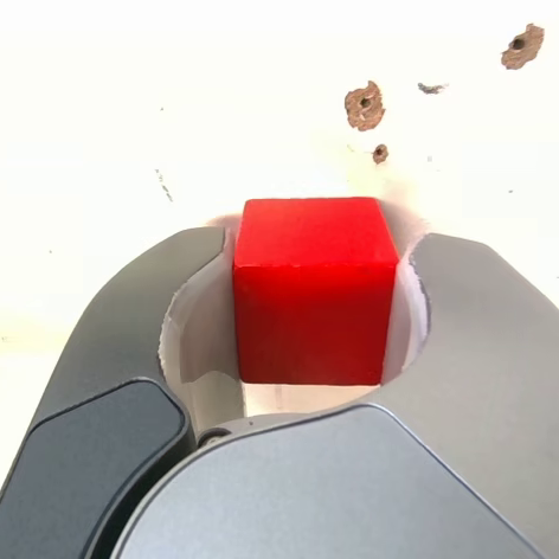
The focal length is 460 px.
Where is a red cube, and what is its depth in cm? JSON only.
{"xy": [312, 287], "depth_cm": 10.4}
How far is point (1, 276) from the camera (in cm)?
16.7
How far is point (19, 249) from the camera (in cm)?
15.9
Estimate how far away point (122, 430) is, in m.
0.07
